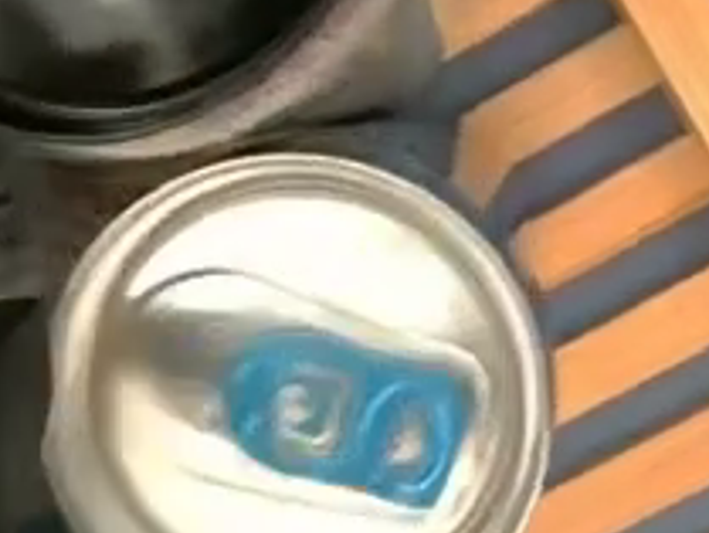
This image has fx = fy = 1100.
the spot at (120, 517) to the spot at (530, 93) dist (cm): 13.4
the spot at (89, 341) to the spot at (683, 259) dist (cm): 14.2
the spot at (412, 392) to the spot at (89, 130) dist (cm): 4.4
the spot at (89, 130) z-depth (cm): 9.2
lens-to-spot at (530, 93) distance (cm): 22.2
viewer distance to the spot at (120, 517) (cm): 11.9
